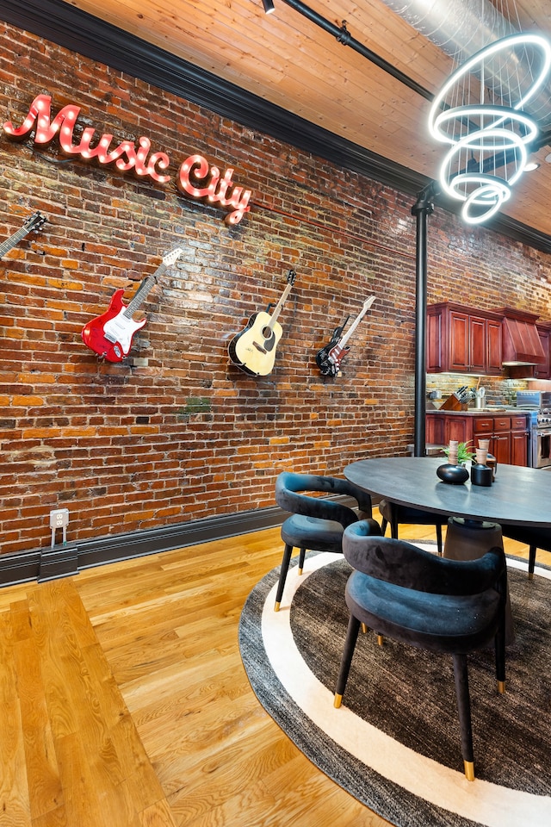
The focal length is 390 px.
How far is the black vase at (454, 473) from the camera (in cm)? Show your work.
Endpoints: (436, 473), (469, 476)
Physical span ≈ 16.5 cm
Span in pixels = √((469 − 436)² + (476 − 473)²) = 33 px
Depth = focal length × physical span ÷ span in pixels = 390 × 16.5 ÷ 33 = 195.0 cm
